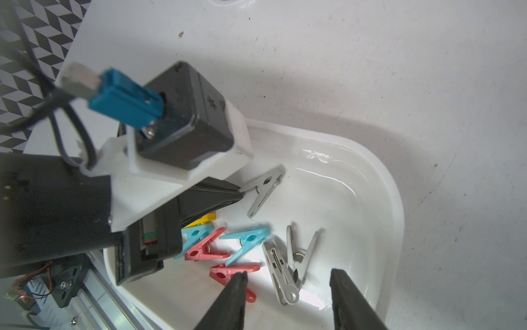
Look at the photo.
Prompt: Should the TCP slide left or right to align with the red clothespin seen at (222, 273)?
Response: left

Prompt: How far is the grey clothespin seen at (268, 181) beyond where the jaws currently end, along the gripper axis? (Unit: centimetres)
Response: 11.3 centimetres

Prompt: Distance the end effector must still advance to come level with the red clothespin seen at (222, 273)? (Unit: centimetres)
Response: 6.7 centimetres

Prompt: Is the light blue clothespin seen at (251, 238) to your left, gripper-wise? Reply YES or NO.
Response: YES

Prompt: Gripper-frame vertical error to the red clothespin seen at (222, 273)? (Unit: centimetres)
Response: down 9.1 centimetres

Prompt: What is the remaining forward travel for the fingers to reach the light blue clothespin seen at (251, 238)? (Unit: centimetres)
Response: 8.1 centimetres

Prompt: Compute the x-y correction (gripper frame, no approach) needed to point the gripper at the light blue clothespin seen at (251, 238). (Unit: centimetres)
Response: left 2.7 centimetres and down 5.9 centimetres

